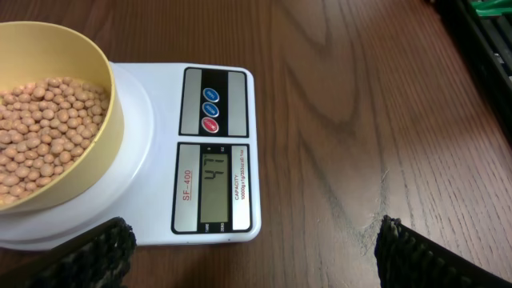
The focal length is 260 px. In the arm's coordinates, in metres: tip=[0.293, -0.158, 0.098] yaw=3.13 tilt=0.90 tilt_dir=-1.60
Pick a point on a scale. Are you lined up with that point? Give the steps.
Scale: at (152, 101)
Going straight down, the gripper lands at: (253, 252)
Offset right in the image ~ -0.084 m
Offset up in the image ~ 0.113 m
Image right, in the arm's axes = (cos(yaw), sin(yaw)) = (cos(3.13), sin(3.13)) = (-1.000, 0.012)
Image up, in the arm's axes = (-sin(yaw), cos(yaw)) = (-0.012, -1.000)
Move = offset right * image right + offset up * image up = -0.084 * (-1.000, 0.012) + 0.113 * (-0.012, -1.000) = (0.083, -0.114) m
Target = tip + move = (0.293, -0.158) + (0.083, -0.114) = (0.376, -0.272) m
Length of the move = sqrt(0.083**2 + (-0.114)**2) = 0.141 m
Lined up (within 0.02 m)? 0.141 >= 0.02, so no
